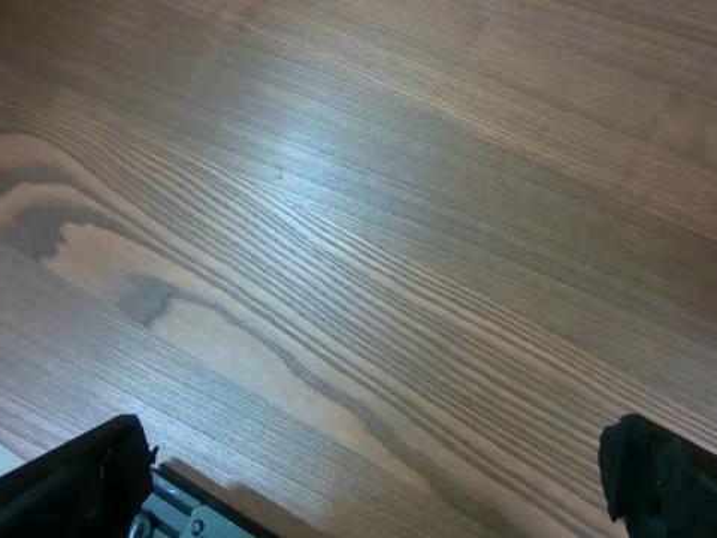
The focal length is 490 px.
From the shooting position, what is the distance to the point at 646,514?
0.08m

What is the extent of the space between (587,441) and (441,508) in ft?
0.39

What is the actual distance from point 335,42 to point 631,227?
0.984 feet

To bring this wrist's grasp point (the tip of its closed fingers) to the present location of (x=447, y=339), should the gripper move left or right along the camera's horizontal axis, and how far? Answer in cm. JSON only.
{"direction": "right", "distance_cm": 6.5}

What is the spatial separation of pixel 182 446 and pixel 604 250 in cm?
36.8

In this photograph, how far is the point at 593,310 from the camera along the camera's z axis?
1.178 ft

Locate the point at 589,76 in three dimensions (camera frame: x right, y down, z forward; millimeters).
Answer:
(194, -161, 394)

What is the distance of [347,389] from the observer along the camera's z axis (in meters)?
0.38

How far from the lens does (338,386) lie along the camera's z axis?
382 mm

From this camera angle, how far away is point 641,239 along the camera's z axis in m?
0.36

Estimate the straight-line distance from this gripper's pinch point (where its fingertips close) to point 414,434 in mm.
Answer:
288

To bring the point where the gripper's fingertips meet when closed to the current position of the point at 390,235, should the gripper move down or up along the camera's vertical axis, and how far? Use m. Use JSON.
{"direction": "up", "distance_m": 0.061}

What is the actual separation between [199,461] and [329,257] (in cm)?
19.2

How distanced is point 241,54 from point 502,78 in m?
0.24

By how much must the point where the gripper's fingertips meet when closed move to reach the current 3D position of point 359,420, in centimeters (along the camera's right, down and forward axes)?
(-0.3, 8.3, 28.0)

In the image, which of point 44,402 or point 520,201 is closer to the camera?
point 520,201

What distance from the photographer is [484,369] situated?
0.36 meters

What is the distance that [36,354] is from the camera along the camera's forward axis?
0.43 meters

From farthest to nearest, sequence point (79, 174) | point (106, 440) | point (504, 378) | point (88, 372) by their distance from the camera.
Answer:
point (79, 174) → point (88, 372) → point (504, 378) → point (106, 440)

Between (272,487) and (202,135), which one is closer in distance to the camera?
(272,487)

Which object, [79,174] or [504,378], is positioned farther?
[79,174]

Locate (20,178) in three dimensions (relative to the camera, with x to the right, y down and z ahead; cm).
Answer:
(-31.7, -8.5, 47.0)

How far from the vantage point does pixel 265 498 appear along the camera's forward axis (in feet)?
1.23

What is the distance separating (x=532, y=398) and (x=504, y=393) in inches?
0.83

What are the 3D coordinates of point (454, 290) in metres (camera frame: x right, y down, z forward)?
(0.077, 0.017, 0.380)

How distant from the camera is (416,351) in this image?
377mm

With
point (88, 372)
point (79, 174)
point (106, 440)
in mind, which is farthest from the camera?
point (79, 174)
